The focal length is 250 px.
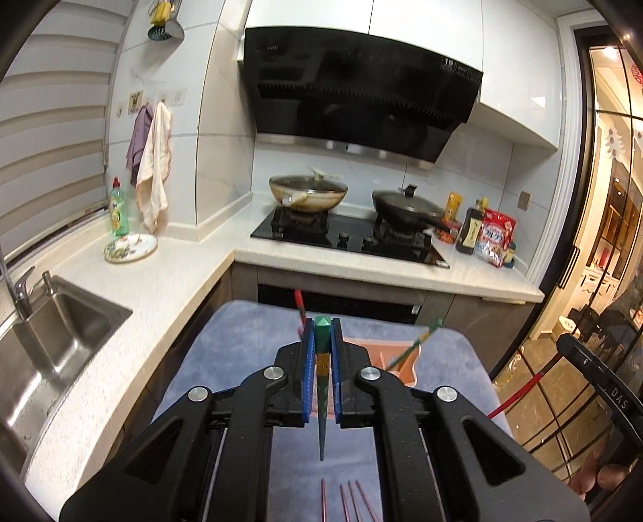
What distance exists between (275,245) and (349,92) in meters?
0.667

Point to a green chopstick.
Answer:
[321,385]

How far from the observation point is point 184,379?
37.9cm

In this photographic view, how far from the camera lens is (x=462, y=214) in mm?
1256

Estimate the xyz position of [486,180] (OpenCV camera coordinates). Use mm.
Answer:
(954, -466, 1154)

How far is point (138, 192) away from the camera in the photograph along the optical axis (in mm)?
627

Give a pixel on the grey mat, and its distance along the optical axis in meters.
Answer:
(225, 345), 0.484 meters

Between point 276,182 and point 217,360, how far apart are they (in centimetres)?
70.2

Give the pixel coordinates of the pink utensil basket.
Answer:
(396, 363)

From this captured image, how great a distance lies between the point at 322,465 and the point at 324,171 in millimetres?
1202

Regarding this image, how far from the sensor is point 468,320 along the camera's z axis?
86.5 cm

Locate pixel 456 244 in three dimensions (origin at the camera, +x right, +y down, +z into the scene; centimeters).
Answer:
(66.4, -7.8, 109.4)

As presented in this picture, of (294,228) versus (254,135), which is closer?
(294,228)

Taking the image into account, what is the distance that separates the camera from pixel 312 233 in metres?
0.957

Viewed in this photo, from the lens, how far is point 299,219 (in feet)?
3.302

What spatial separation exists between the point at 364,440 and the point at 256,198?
1224 mm

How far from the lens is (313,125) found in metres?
1.011

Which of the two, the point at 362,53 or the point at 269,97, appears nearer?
the point at 362,53

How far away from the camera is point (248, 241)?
83.2 centimetres

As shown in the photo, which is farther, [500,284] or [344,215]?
[344,215]
